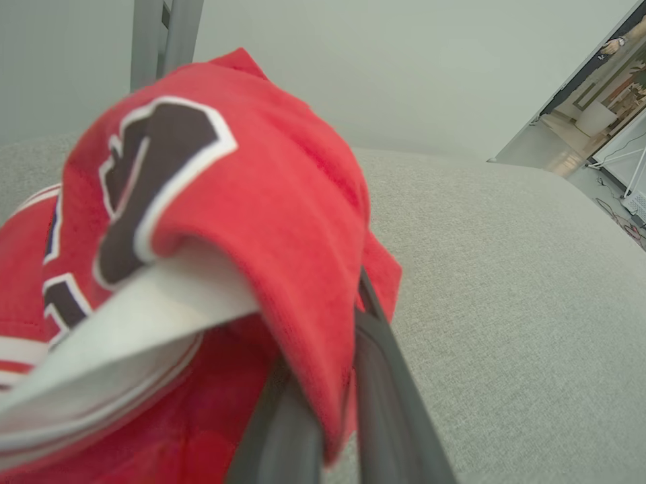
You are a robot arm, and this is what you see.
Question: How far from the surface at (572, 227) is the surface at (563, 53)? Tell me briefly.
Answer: About 49.3 centimetres apart.

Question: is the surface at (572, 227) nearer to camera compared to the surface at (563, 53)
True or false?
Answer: true

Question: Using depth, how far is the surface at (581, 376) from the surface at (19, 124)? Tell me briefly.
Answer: 72.7 centimetres or so.

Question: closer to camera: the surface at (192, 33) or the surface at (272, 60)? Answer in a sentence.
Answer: Pretty sure it's the surface at (192, 33).

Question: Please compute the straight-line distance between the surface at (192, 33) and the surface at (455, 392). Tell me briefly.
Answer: Around 52.8 centimetres.

